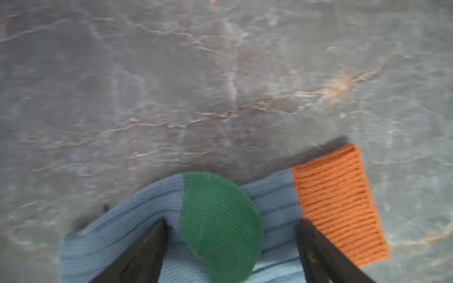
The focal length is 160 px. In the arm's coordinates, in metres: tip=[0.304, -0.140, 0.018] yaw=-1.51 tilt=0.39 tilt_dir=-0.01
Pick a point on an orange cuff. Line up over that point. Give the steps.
Orange cuff: at (331, 182)
Where the gripper would land: (228, 222)
Gap right in the picture ≈ 0.059 m
Gap up in the picture ≈ 0.027 m
Picture right, in the arm's axes = (cos(yaw), sin(yaw)) = (cos(-1.51), sin(-1.51)) = (0.061, -0.998)
Picture up, in the arm's axes = (-sin(yaw), cos(yaw)) = (0.998, 0.061)
Move = gap right * picture right + gap up * picture up = 0.059 * (0.061, -0.998) + 0.027 * (0.998, 0.061) = (0.031, -0.057) m
Goal = tip + move = (0.304, -0.140) + (0.031, -0.057) = (0.335, -0.197) m
Length of the move = sqrt(0.031^2 + (-0.057)^2) = 0.065 m
Already lined up (within 0.02 m)? 0.065 >= 0.02, so no
